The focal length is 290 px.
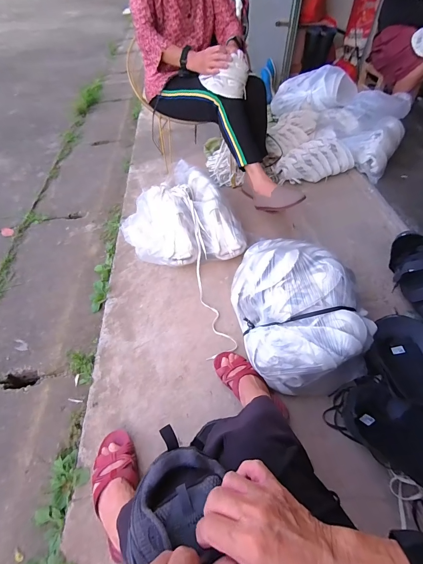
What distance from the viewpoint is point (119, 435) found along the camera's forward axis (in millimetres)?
685

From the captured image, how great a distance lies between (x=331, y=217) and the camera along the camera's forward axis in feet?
3.584

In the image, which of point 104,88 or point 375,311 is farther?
point 104,88

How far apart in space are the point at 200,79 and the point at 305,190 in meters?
0.623

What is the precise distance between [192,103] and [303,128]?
563 millimetres

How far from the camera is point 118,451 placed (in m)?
0.651

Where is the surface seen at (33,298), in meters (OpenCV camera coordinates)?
(-0.638, 0.060, 1.029)

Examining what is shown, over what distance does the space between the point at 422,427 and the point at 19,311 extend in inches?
47.30

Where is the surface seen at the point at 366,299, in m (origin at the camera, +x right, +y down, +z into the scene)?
(0.494, 0.056, 0.916)

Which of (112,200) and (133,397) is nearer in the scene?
(133,397)

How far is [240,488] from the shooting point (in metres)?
0.273

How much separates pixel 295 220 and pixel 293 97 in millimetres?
794

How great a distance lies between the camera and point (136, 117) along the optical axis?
1967 mm

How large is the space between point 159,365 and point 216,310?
0.243m

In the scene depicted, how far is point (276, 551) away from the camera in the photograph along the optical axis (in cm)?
22.6

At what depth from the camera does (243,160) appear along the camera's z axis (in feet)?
3.470

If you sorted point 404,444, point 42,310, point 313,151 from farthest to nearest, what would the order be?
point 313,151 → point 42,310 → point 404,444

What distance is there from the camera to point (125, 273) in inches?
40.96

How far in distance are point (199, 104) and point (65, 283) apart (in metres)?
0.846

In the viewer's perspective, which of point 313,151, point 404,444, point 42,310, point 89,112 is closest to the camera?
point 404,444

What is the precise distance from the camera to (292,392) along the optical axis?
0.710 meters

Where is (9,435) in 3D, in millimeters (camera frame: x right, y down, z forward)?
(-533, 406, 759)

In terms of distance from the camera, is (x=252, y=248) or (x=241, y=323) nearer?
(x=241, y=323)
